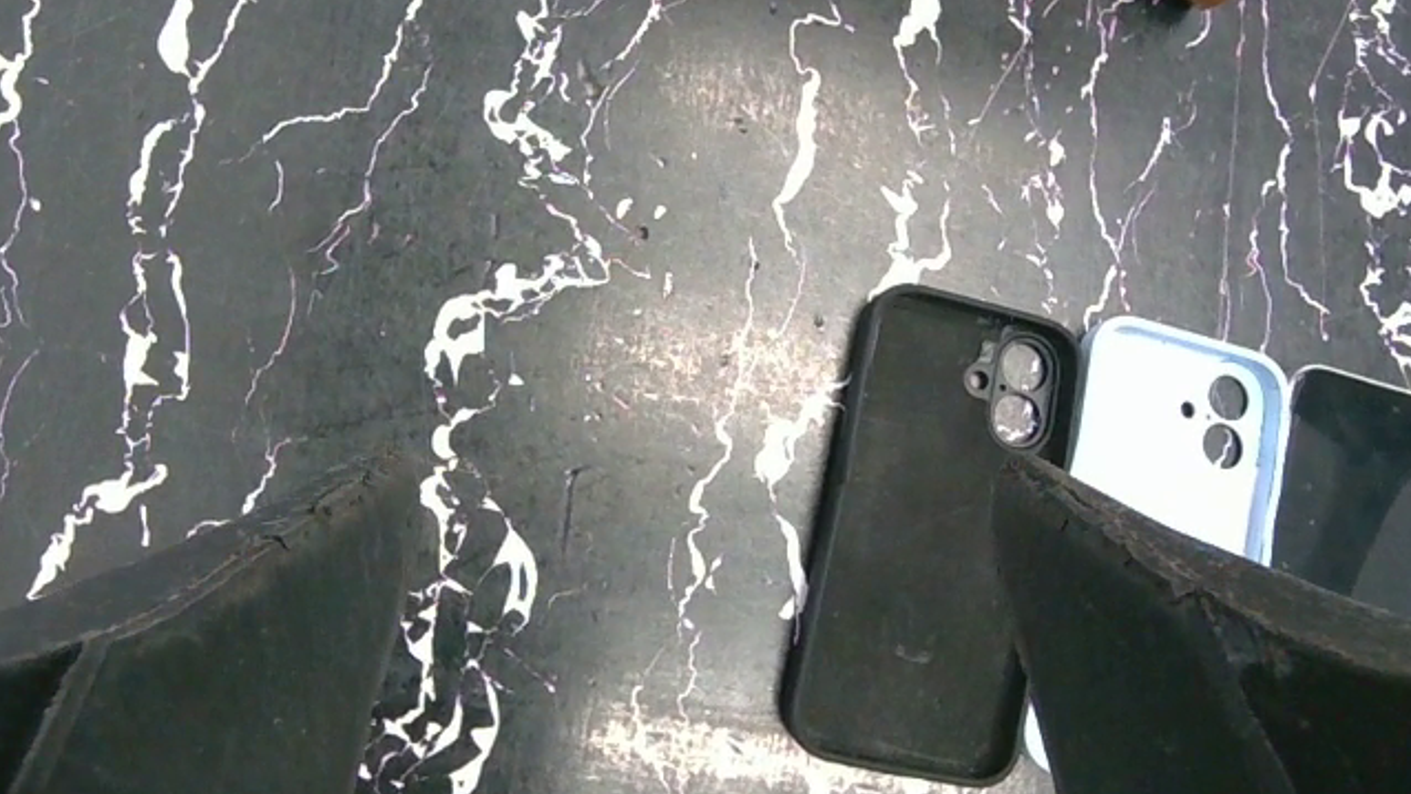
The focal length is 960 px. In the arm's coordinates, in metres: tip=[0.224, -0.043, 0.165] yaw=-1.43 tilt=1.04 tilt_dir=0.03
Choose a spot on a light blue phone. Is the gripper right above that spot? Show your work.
Light blue phone: pixel (1179, 427)
Going straight down, the gripper lands at: (617, 489)
Gap right in the image ≈ 0.192 m
Gap up in the image ≈ 0.022 m
Image right, in the arm's axes = (cos(yaw), sin(yaw)) = (cos(-1.43), sin(-1.43)) = (0.140, -0.990)
Image up, in the arm's axes = (-sin(yaw), cos(yaw)) = (0.990, 0.140)
Move = gap right × image right + gap up × image up = 0.192 × (0.140, -0.990) + 0.022 × (0.990, 0.140) = (0.049, -0.187) m
Goal = tip + move = (0.224, -0.043) + (0.049, -0.187) = (0.273, -0.230) m
Length of the move = √(0.049² + (-0.187)²) = 0.193 m
Lined up (within 0.02 m)? 0.193 ≥ 0.02, so no
